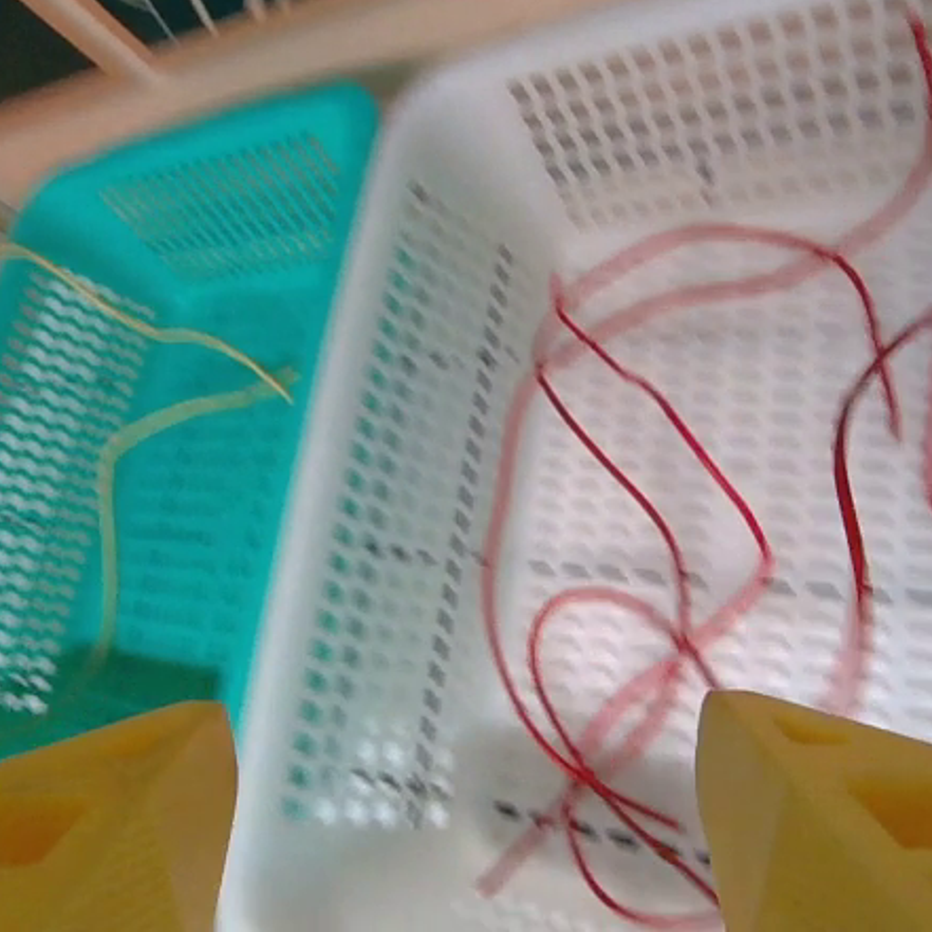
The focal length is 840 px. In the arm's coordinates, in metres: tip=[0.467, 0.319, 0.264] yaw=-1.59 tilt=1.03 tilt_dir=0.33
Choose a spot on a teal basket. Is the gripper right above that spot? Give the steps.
Teal basket: at (210, 225)
Where the gripper would land: (809, 816)
Gap right in the image ≈ -0.253 m
Gap up in the image ≈ 0.315 m
Image right, in the arm's axes = (cos(yaw), sin(yaw)) = (cos(-1.59), sin(-1.59)) = (-0.019, -1.000)
Image up, in the arm's axes = (-sin(yaw), cos(yaw)) = (1.000, -0.019)
Move = gap right × image right + gap up × image up = -0.253 × (-0.019, -1.000) + 0.315 × (1.000, -0.019) = (0.320, 0.247) m
Target = tip + move = (0.467, 0.319) + (0.320, 0.247) = (0.787, 0.566) m
Distance to move = √(0.320² + 0.247²) = 0.404 m
Lined up (within 0.02 m)? 0.404 ≥ 0.02, so no
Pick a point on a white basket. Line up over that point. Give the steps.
White basket: at (753, 96)
Where the gripper would land: (809, 816)
Gap right in the image ≈ 0.039 m (as if seen from straight overhead; perspective puts the point's pixel left of the landing spot)
Gap up in the image ≈ 0.243 m
Image right, in the arm's axes = (cos(yaw), sin(yaw)) = (cos(-1.59), sin(-1.59)) = (-0.019, -1.000)
Image up, in the arm's axes = (-sin(yaw), cos(yaw)) = (1.000, -0.019)
Move = gap right × image right + gap up × image up = 0.039 × (-0.019, -1.000) + 0.243 × (1.000, -0.019) = (0.242, -0.044) m
Target = tip + move = (0.467, 0.319) + (0.242, -0.044) = (0.709, 0.275) m
Distance to move = √(0.242² + (-0.044)²) = 0.246 m
Lined up already (within 0.02 m)? 0.246 ≥ 0.02, so no
